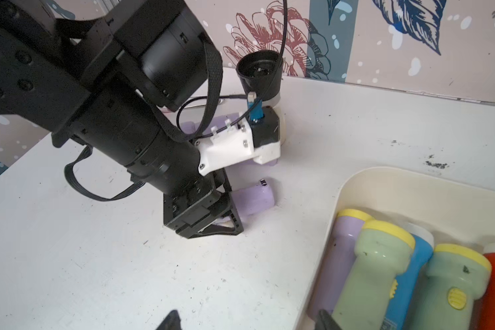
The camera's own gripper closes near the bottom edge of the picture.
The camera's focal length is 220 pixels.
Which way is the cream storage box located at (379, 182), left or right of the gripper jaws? The cream storage box located at (379, 182)? right.
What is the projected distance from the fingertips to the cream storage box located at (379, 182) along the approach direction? Close to 17.0 cm.
